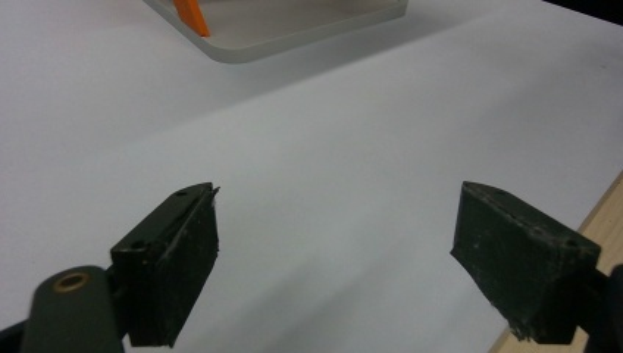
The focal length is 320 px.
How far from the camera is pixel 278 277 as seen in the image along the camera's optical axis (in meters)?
0.136

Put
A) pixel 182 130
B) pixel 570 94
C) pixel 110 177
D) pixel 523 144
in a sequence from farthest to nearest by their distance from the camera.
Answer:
pixel 570 94, pixel 523 144, pixel 182 130, pixel 110 177

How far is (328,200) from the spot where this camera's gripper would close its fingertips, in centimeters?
5.4

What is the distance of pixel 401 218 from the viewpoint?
165 mm

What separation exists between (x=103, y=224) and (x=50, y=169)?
0.050m

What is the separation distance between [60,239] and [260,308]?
0.305 feet

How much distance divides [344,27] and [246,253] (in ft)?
0.816

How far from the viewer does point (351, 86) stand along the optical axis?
247 millimetres

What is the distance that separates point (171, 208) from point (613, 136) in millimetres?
309

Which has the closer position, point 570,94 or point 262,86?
point 262,86

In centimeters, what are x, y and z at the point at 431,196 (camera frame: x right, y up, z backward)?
(6.7, -1.1, -17.7)

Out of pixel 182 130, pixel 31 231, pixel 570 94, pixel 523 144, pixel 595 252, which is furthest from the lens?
pixel 570 94

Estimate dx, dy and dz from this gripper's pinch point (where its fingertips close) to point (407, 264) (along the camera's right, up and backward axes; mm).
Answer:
(35, -33, -33)

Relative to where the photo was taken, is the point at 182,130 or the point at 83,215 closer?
the point at 83,215

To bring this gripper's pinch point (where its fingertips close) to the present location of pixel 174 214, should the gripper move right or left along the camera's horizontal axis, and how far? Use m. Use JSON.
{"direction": "left", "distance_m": 0.041}

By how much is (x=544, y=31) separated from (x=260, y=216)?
41.4 cm

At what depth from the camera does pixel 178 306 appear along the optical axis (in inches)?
2.71

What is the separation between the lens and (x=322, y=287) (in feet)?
0.443

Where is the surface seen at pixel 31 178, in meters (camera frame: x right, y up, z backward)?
(-0.140, -0.001, -0.158)

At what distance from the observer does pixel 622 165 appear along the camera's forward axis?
8.46 inches

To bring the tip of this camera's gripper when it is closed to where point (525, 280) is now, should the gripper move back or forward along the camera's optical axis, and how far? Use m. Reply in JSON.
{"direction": "back", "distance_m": 0.042}

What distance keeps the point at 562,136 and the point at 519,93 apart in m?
0.055

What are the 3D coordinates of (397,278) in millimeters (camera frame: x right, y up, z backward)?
(38, -45, -141)

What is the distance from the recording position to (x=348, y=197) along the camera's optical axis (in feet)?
0.560

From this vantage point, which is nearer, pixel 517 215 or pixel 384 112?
pixel 517 215

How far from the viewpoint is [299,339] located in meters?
0.120

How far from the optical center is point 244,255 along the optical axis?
0.464ft
